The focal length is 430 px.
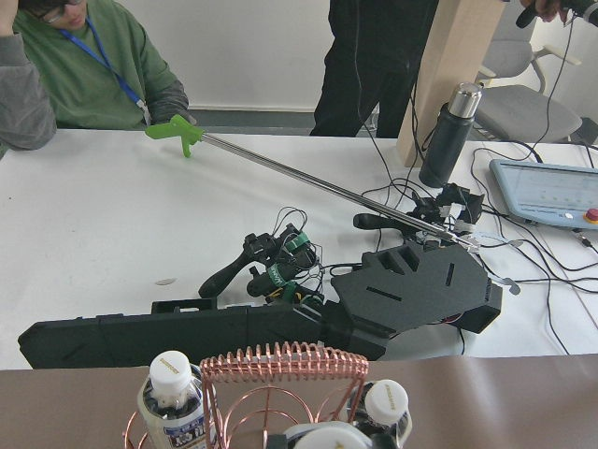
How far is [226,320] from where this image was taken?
57.6cm

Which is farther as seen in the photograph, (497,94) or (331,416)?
(497,94)

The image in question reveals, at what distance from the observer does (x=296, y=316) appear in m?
0.59

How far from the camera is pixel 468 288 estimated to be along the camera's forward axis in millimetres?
663

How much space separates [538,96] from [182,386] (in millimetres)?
2350

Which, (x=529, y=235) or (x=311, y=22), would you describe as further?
(x=311, y=22)

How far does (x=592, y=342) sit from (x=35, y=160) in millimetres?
1199

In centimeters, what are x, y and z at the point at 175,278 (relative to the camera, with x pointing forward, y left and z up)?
(79.0, 22.6, -9.3)

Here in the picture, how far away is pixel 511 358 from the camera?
61.2 cm

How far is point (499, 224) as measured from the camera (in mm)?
969

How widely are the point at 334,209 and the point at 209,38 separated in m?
1.54

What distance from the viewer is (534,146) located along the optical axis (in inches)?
47.41

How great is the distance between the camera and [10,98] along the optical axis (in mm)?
866

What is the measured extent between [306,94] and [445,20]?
1.58 m

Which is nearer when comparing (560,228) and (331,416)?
(331,416)

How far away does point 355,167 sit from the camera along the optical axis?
3.506 feet

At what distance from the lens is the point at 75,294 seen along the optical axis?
74.6 centimetres

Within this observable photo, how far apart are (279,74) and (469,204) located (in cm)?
168.3

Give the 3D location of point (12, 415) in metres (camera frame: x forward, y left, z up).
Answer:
(0.500, 0.333, -0.219)

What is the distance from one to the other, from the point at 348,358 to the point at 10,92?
3.032ft

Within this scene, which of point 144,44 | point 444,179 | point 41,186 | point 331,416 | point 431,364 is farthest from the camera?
point 144,44

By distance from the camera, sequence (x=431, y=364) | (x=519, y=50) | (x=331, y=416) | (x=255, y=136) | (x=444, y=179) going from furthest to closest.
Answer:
(x=519, y=50) → (x=255, y=136) → (x=444, y=179) → (x=431, y=364) → (x=331, y=416)

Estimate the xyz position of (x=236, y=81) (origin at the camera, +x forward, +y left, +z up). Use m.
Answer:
(2.296, 0.330, 0.766)
